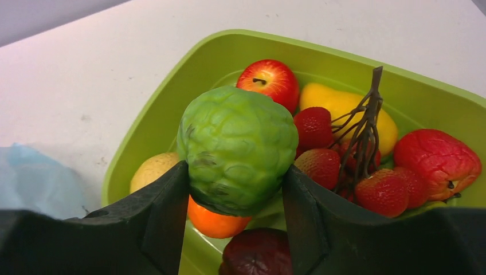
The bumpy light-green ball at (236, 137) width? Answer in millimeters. 63 mm
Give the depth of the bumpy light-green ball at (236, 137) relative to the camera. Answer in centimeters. 11.6 cm
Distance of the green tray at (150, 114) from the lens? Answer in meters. 0.304 m
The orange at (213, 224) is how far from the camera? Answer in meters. 0.241 m
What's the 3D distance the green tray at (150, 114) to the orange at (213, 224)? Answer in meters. 0.154 m
